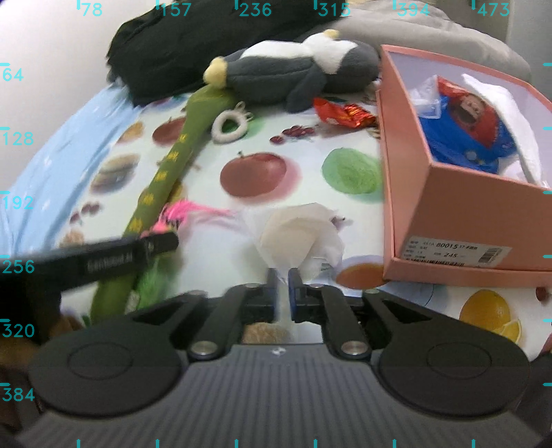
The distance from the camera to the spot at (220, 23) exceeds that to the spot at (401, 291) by 28.4 cm.
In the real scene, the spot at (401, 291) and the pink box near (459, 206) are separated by 9.5 cm, point to point.
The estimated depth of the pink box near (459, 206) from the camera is 12.4 cm.
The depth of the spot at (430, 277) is 18.0 cm.
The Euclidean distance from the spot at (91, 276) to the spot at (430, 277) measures 23.8 cm.
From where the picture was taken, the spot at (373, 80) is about 40.6 cm away.
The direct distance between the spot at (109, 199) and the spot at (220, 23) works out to 47.2 cm.
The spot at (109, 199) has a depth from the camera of 31.3 cm.
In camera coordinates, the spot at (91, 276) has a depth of 11.0 cm.
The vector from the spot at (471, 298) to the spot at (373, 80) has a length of 39.9 cm.
